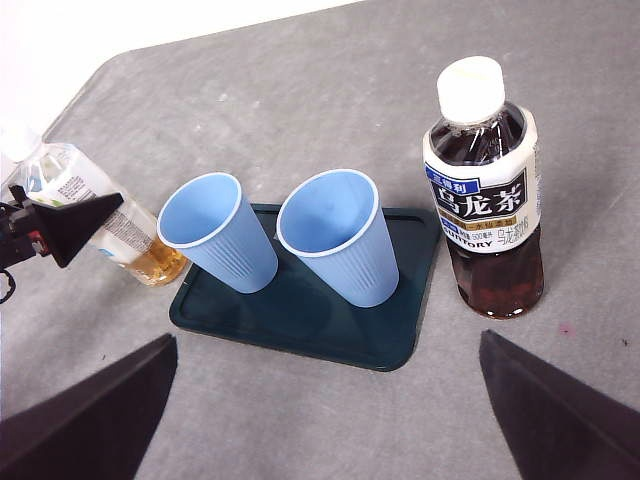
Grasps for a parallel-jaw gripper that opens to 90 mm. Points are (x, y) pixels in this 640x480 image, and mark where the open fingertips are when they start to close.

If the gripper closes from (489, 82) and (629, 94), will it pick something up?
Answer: No

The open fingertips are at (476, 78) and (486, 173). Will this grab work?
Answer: Yes

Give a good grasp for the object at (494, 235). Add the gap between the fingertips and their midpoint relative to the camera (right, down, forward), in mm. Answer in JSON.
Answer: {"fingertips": [[420, 145], [539, 120]], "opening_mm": 61, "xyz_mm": [79, -56, 240]}

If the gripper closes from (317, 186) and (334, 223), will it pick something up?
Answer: Yes

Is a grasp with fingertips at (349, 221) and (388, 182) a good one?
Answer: Yes

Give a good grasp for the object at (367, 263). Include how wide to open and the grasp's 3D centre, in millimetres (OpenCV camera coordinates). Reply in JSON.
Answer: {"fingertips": [[321, 283], [386, 196]], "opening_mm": 90, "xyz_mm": [22, 0, 354]}

